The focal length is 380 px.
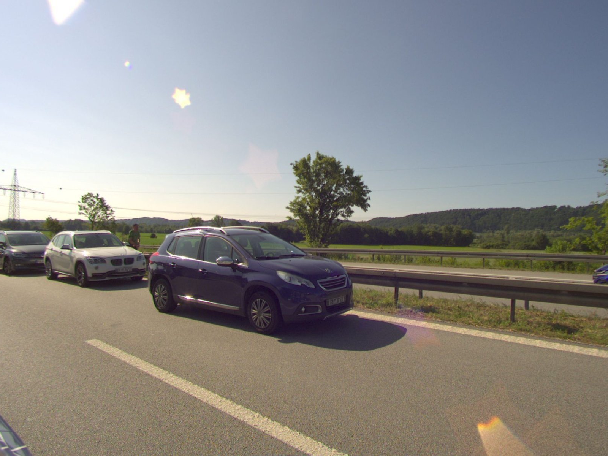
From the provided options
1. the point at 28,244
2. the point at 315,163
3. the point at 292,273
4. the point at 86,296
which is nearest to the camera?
the point at 292,273

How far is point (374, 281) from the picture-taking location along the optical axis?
23.8 feet

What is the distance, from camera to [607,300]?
5085mm

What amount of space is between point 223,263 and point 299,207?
2454cm

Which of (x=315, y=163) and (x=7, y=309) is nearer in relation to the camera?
(x=7, y=309)

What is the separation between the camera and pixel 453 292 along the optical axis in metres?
6.36

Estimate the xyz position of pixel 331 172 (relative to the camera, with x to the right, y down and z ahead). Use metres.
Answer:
(2.11, -4.24, 29.89)

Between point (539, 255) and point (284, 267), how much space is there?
15903mm

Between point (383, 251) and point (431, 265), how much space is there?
2.87 m

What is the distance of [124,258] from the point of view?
34.4 ft

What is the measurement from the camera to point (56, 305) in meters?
7.77

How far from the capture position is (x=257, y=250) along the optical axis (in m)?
7.43

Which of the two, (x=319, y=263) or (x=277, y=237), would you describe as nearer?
(x=319, y=263)

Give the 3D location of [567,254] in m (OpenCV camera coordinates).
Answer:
(11.07, 1.06, 16.43)

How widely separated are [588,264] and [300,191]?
2070 centimetres

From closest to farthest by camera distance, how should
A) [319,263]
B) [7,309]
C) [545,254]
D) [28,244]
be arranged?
1. [319,263]
2. [7,309]
3. [28,244]
4. [545,254]

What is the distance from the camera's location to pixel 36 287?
34.3ft

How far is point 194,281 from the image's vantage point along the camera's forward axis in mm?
6230

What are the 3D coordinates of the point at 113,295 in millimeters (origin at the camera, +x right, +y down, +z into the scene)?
(-4634, 1587, 9062)

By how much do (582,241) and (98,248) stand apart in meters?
22.2

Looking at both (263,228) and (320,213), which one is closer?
(263,228)

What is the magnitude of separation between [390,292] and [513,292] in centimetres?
365

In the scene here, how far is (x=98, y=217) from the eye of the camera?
63.6 meters
